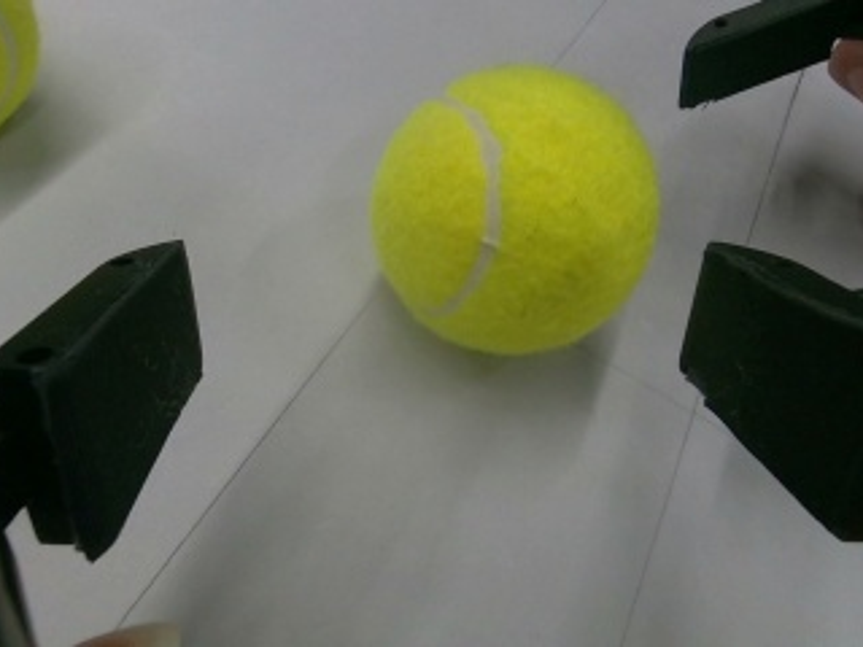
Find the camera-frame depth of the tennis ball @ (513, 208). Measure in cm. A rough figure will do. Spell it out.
Eleven centimetres
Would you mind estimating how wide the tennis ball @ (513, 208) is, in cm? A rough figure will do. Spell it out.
Six centimetres
